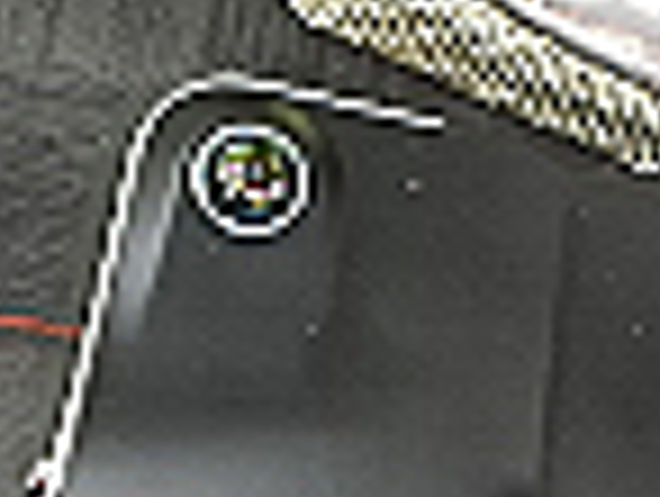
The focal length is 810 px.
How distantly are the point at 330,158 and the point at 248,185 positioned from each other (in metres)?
0.046

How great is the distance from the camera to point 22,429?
25.06 inches

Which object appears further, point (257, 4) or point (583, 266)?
point (257, 4)

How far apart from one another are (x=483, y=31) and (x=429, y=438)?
0.330 metres

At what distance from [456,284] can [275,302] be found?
0.096 m

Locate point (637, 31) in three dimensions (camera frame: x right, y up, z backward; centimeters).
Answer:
(26.6, 19.0, -67.7)

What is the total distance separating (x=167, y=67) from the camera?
0.682m

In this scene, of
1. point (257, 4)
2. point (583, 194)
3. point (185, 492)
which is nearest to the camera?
point (185, 492)

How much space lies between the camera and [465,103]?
73.0 centimetres

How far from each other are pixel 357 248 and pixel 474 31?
0.880 ft

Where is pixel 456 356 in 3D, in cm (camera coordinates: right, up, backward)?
(6.7, -5.7, -42.0)

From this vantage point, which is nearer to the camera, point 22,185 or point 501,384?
point 501,384

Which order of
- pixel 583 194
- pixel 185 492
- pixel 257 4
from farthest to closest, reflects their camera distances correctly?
pixel 257 4
pixel 583 194
pixel 185 492

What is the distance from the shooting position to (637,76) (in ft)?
1.905

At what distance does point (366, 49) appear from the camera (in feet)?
2.343

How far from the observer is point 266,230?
40.6cm

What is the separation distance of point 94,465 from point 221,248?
0.365 feet

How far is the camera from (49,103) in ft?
2.172

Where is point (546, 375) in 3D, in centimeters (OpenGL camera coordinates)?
(11.9, -7.0, -43.1)

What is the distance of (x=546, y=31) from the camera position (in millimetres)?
569

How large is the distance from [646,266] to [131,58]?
0.427 metres

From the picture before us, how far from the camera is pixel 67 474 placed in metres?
0.371
